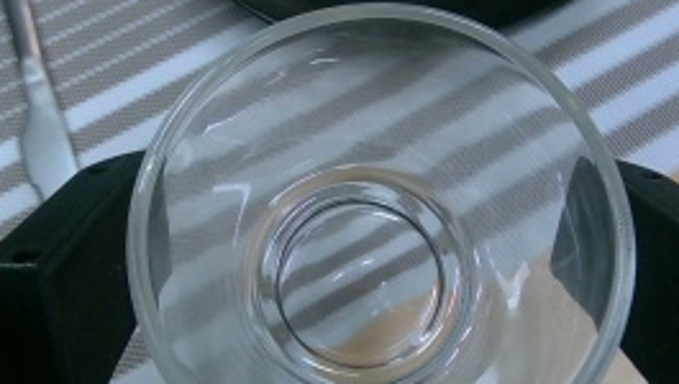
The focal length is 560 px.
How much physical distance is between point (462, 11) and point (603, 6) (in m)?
0.067

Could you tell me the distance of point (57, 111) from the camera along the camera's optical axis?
230 millimetres

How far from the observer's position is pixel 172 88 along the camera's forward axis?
23.4cm

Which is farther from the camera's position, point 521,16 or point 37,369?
point 521,16

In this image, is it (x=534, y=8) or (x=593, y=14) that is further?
(x=593, y=14)

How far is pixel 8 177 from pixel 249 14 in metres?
0.124

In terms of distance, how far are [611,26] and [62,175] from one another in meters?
0.238

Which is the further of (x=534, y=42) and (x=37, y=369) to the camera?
(x=534, y=42)

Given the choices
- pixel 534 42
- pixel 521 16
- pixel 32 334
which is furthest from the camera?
pixel 534 42

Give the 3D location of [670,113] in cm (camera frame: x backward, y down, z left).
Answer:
(-22.7, -3.1, -13.2)

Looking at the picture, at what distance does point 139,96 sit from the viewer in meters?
0.233

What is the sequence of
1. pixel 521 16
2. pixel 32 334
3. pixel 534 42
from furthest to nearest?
pixel 534 42 > pixel 521 16 > pixel 32 334

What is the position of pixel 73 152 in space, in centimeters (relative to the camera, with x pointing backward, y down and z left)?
(-22.5, -1.7, 11.1)

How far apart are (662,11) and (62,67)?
261 millimetres

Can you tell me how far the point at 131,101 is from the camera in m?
0.233

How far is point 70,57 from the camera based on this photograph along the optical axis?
0.239 m

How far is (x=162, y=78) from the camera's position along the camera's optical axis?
0.772ft

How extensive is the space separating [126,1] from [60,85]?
0.161 feet

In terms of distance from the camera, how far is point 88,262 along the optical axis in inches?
2.85

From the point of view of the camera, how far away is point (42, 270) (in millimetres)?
63

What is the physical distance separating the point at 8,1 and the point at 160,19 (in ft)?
0.231

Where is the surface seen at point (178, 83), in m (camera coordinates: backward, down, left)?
(-0.235, -0.047, 0.070)

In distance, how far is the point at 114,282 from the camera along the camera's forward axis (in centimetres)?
8.0
